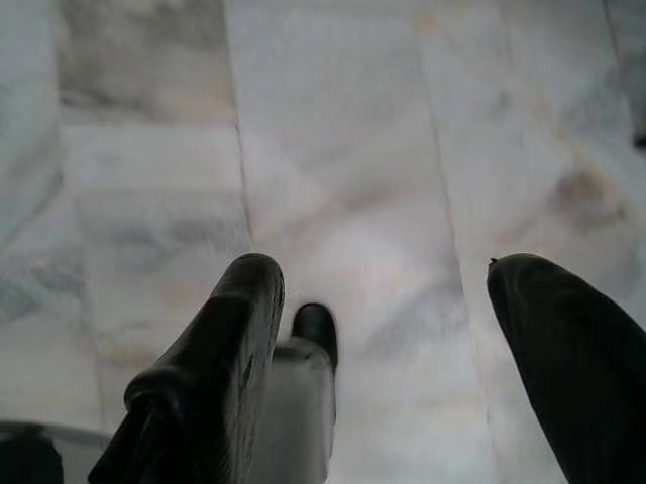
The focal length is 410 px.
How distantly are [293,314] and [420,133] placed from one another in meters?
0.357

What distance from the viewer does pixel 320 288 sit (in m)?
0.647

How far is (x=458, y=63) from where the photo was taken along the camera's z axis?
0.677m

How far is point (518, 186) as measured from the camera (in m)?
0.652

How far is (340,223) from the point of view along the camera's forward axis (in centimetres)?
65.8

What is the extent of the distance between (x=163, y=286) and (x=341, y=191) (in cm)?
32.9

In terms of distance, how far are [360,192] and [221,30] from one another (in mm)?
376

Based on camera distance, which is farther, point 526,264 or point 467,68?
point 467,68

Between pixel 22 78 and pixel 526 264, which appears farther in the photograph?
pixel 22 78

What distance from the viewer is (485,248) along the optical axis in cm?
64.2

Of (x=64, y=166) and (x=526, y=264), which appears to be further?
(x=64, y=166)

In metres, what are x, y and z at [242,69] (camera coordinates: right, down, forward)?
(-0.139, -0.288, 0.698)

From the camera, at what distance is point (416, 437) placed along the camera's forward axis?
24.38 inches

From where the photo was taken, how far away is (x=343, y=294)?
64.5 centimetres

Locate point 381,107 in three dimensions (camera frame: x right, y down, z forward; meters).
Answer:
(0.094, -0.215, 0.676)

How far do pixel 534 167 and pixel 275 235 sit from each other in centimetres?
43.0

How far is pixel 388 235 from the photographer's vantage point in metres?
0.651

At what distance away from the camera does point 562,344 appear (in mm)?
72

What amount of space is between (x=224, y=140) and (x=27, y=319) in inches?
17.32

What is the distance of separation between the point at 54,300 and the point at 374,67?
25.98 inches

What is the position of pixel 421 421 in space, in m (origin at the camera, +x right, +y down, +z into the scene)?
(0.148, 0.281, 0.621)
